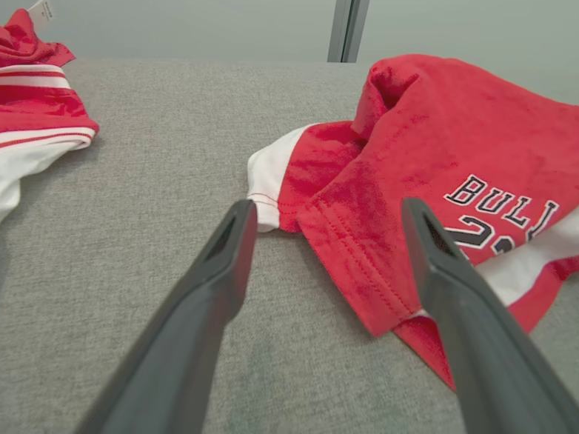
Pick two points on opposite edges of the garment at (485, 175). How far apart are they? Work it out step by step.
True span ≈ 14.7 cm
Opposite edges: (422, 55), (552, 303)
Span in the image = sqrt((552 - 422)^2 + (303 - 55)^2) = 280 px
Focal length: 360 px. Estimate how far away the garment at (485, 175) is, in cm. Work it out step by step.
Depth = focal length * true span / span in the image = 360 * 14.7 / 280 = 18.9 cm
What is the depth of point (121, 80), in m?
0.30
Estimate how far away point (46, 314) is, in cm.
14.0
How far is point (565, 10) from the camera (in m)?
0.79
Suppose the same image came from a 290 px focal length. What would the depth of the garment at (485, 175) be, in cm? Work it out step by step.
Depth = focal length * true span / span in the image = 290 * 14.7 / 280 = 15.2 cm
